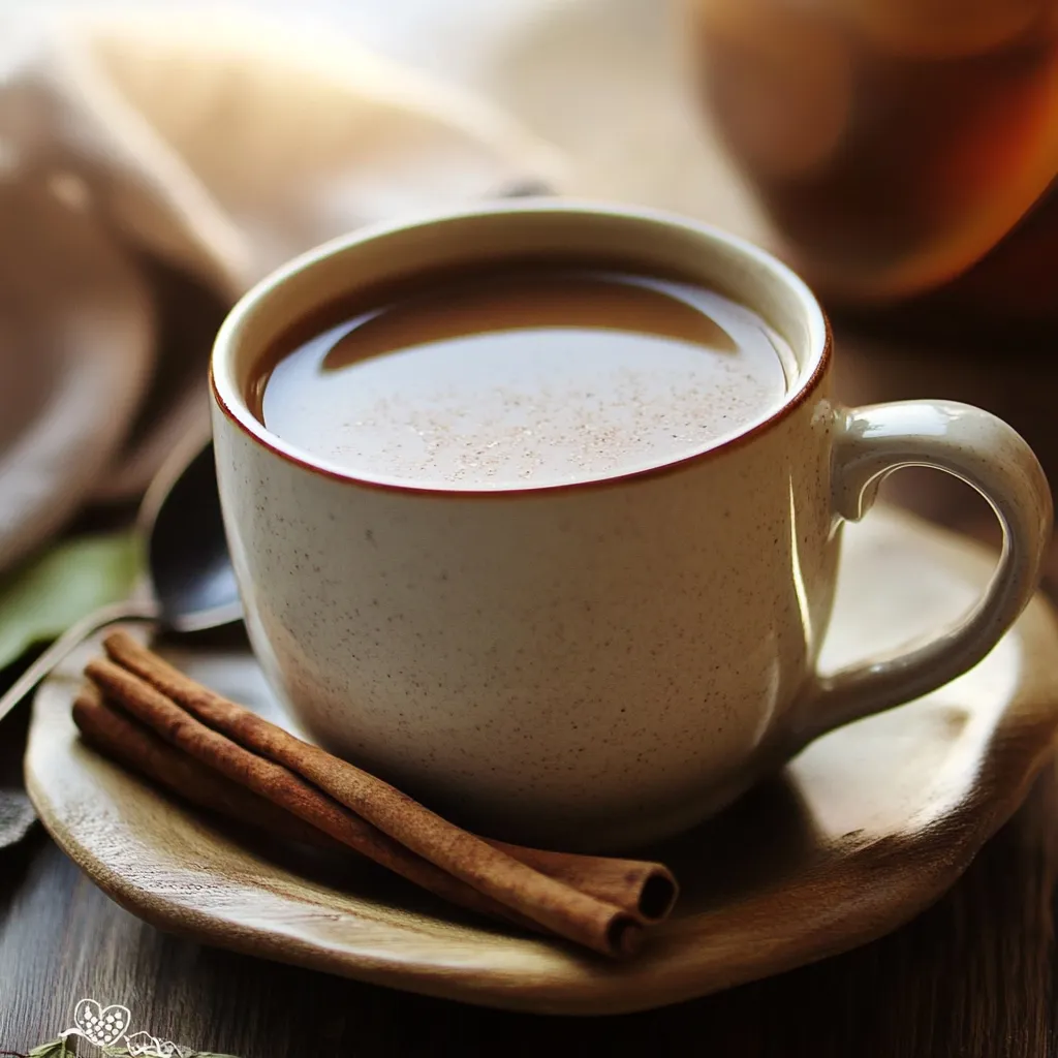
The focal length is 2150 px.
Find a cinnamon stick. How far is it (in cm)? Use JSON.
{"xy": [272, 819], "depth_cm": 30.2}
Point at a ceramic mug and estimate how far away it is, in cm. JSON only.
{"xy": [586, 574], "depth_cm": 27.2}
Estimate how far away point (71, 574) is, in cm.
37.6
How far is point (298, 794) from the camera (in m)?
0.30
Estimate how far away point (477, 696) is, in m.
0.28
